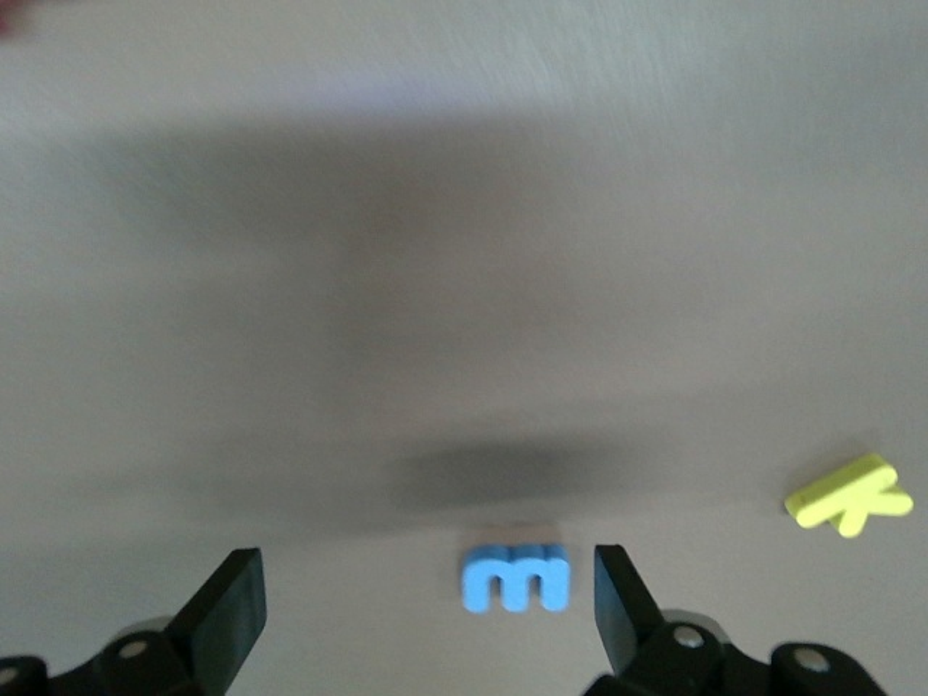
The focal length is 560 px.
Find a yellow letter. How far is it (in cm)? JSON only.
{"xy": [851, 495], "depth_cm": 17.7}
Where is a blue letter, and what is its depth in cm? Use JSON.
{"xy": [515, 579], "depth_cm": 19.1}
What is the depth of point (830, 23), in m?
0.13
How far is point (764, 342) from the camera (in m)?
0.17
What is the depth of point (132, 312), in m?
0.16
